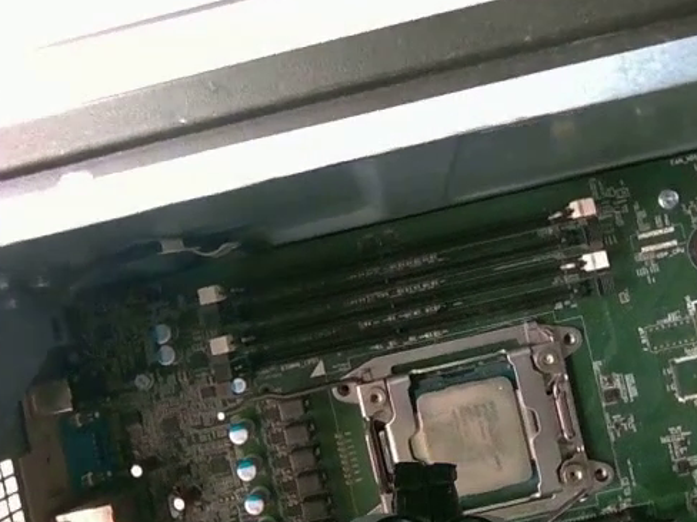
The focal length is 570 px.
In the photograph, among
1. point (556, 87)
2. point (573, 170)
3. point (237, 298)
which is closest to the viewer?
point (556, 87)

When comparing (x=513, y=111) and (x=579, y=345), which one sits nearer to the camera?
(x=513, y=111)

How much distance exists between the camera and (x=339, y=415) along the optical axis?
23.3 centimetres

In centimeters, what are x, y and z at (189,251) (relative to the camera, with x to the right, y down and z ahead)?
(-5.8, -0.3, 21.1)

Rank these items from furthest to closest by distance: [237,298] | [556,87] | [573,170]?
1. [237,298]
2. [573,170]
3. [556,87]

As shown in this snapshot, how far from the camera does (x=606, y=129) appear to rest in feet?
0.50

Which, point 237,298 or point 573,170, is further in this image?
point 237,298

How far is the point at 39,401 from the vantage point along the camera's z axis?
0.725ft

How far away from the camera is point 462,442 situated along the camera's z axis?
0.22 metres

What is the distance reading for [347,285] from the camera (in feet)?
0.77

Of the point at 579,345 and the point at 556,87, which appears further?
the point at 579,345

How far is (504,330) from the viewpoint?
22.5cm

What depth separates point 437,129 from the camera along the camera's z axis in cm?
8.5

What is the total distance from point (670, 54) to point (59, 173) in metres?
0.10

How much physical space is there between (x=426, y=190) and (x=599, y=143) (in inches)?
2.22

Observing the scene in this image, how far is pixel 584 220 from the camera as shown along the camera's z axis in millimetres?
214

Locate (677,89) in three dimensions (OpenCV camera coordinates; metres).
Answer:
(0.051, -0.027, 0.084)

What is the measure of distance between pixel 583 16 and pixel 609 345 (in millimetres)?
172

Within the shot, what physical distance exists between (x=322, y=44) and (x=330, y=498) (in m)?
0.20

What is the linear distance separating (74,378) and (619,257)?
0.22 m

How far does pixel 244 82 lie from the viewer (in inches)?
3.43

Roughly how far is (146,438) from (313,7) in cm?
20.5

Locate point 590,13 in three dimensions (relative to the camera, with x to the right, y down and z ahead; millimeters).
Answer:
(36, -37, 82)
